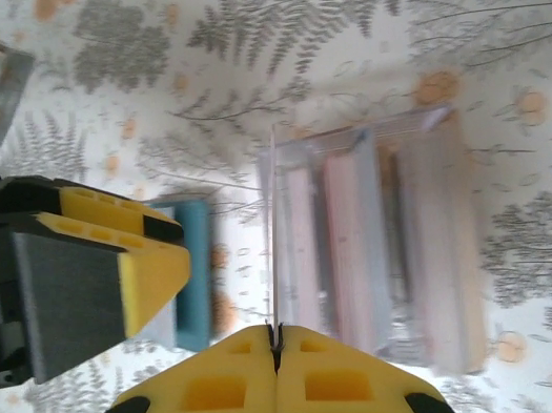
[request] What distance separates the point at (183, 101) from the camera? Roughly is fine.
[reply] 0.31 m.
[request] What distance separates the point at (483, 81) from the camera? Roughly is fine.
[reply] 0.21 m.
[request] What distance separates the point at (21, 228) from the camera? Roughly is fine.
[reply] 0.14 m.
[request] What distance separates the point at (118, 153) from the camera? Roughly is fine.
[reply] 0.34 m.
